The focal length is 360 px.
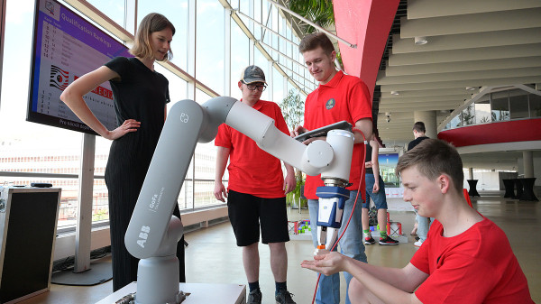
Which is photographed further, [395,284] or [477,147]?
[477,147]

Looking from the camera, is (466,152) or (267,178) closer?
(267,178)

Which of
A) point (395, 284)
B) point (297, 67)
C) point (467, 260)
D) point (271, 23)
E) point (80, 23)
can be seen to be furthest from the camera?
point (297, 67)

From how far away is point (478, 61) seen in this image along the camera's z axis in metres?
5.58

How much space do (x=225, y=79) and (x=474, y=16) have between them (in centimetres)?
455

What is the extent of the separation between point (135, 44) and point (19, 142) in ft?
6.77

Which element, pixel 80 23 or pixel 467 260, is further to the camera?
pixel 80 23

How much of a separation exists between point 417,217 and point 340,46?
3.97 m

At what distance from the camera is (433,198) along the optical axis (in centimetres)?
100

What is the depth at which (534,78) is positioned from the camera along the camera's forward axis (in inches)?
251

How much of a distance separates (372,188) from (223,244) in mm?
1850

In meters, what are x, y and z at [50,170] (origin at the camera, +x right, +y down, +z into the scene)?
(-1.89, 0.16, 3.11)

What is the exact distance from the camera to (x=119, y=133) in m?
1.30

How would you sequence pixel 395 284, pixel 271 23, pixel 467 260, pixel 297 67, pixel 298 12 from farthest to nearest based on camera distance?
pixel 297 67
pixel 271 23
pixel 298 12
pixel 395 284
pixel 467 260

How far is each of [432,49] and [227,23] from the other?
163 inches

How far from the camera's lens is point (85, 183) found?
9.82ft

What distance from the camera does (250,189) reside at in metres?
2.01

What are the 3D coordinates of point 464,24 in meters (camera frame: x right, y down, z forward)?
(2.27, -1.48, 4.22)

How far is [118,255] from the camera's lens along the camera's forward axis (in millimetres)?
1198

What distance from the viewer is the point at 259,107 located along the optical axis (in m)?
2.10

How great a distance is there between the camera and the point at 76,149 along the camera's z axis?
344 centimetres

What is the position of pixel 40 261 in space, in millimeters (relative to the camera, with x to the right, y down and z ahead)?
(-1521, 720, 2389)

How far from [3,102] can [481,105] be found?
16518 mm
